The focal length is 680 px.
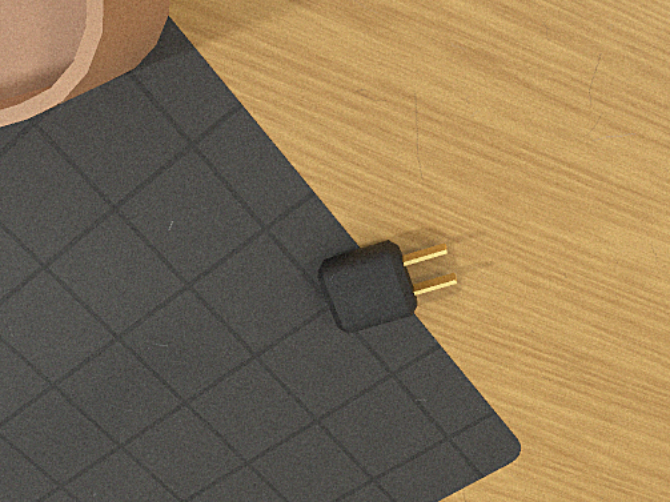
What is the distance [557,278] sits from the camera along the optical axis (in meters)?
0.258

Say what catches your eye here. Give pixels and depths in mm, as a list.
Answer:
- charger (376, 284): 245 mm

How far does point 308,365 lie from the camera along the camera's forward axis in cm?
28.1

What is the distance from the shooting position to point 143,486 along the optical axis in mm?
314

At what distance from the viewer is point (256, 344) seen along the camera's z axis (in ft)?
0.913

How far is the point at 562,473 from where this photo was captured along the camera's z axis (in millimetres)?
295

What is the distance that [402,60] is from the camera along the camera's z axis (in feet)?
0.754

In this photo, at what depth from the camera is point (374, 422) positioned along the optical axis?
290 millimetres

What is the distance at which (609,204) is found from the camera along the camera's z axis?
244 millimetres

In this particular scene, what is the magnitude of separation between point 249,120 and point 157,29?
0.136ft

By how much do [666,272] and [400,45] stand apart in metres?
0.131

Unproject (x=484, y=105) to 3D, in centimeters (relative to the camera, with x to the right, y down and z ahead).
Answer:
(5.1, -5.0, 23.4)

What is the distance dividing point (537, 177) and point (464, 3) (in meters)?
0.066

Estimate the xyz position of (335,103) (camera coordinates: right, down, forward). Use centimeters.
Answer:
(0.0, -5.1, 23.7)

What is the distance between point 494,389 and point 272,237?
11.2 cm
